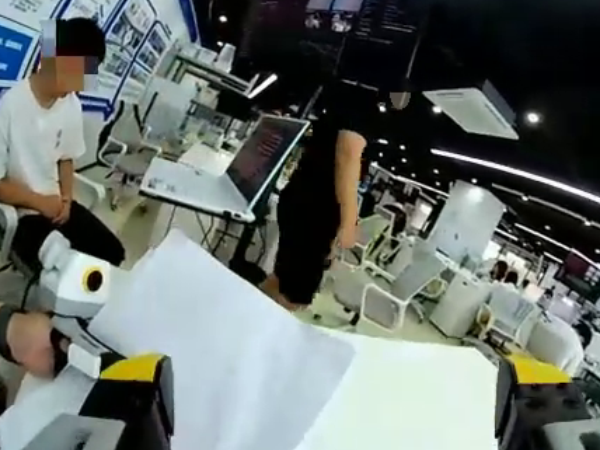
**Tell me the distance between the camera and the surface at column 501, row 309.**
Its depth is about 280.6 centimetres.

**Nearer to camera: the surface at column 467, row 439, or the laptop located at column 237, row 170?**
The surface at column 467, row 439 is closer to the camera.

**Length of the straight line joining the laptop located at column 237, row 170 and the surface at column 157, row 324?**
That's roughly 65.3 centimetres.

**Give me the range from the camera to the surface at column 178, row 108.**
It's roughly 418.7 centimetres from the lens.

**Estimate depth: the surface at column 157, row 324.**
About 23.0 centimetres.

